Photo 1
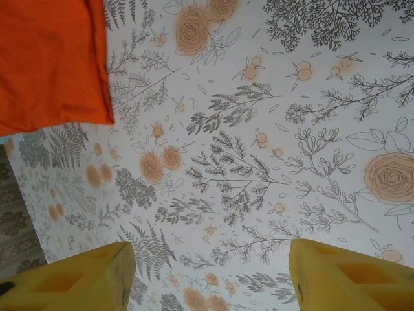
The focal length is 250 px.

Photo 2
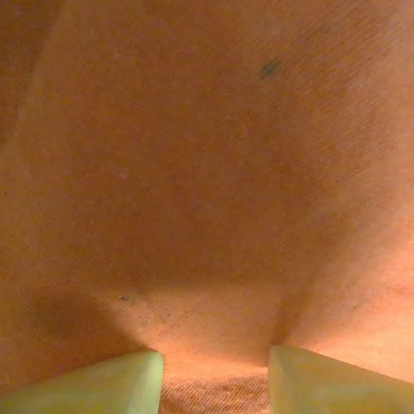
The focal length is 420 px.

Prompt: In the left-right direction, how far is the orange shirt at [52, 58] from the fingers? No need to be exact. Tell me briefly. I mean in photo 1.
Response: 237 mm to the left.

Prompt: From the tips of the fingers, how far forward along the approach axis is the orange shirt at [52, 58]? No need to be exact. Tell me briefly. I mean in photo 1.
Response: The orange shirt at [52, 58]: 339 mm.

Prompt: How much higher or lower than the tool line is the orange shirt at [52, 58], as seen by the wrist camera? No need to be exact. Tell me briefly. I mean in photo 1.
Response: Go 44 mm up.

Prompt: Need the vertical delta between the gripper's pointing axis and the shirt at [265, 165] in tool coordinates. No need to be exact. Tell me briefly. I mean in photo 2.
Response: Roughly 48 mm up.

